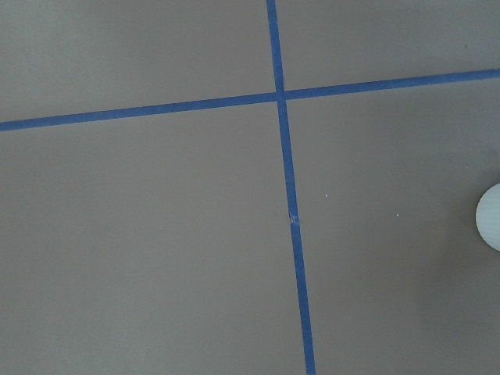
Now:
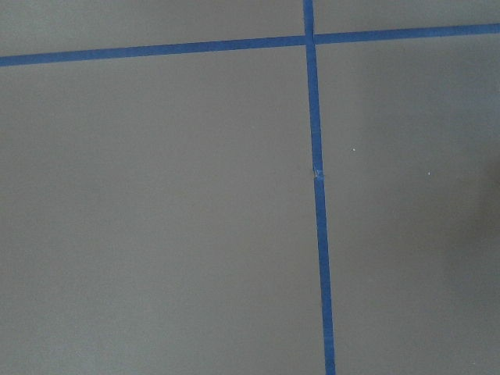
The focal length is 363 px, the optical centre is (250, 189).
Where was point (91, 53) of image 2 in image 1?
[79, 116]
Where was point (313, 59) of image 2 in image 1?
[285, 114]
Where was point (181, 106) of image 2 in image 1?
[164, 162]
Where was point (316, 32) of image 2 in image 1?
[285, 89]
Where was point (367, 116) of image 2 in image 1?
[337, 164]
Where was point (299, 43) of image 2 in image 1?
[271, 99]
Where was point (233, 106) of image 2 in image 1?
[212, 160]
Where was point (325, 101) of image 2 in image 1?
[297, 151]
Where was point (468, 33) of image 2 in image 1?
[427, 83]
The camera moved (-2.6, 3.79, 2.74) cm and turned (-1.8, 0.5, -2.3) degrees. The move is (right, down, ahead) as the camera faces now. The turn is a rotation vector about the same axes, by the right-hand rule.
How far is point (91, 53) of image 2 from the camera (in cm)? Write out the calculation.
Same point in image 1: (79, 116)
Lens distortion: small
With the camera's turn undone = (79, 116) rotated by (1.8, -0.5, 2.3) degrees = (77, 97)
Shift in y = 97 − 53 = 44 px
Pixels from centre = 97 − 189 = -92 px
Depth = (focal length × move down − pixels from centre × move ahead) / shift = (363 × 3.79 − (-92) × 2.74) / 44 = (1375.77 − (-252.08)) / 44 = 1627.85 / 44 = 37.0 cm
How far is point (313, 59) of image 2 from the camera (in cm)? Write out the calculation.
Same point in image 1: (285, 114)
Lens distortion: small
With the camera's turn undone = (285, 114) rotated by (1.8, -0.5, 2.3) degrees = (285, 104)
Shift in y = 104 − 59 = 45 px
Pixels from centre = 104 − 189 = -85 px
Depth = (focal length × move down − pixels from centre × move ahead) / shift = (363 × 3.79 − (-85) × 2.74) / 45 = (1375.77 − (-232.9)) / 45 = 1608.67 / 45 = 35.7 cm
